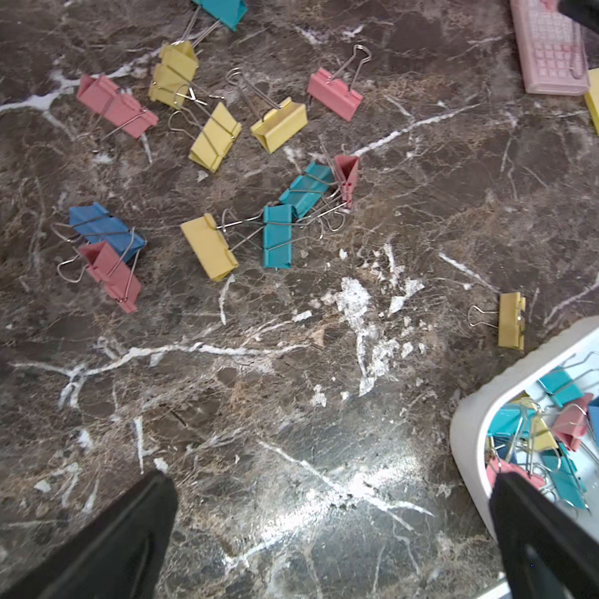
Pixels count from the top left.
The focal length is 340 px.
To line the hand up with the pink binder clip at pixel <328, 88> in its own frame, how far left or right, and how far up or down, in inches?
left: 0.1 in, up: 4.4 in
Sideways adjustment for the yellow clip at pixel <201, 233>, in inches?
left: 4.3 in
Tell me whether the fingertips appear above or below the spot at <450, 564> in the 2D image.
above
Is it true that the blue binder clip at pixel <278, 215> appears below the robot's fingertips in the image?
no
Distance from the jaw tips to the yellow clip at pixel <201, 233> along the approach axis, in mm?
213 mm
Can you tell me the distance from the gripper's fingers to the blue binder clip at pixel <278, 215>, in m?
0.243 m
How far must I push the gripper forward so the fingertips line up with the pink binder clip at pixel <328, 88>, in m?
0.314 m
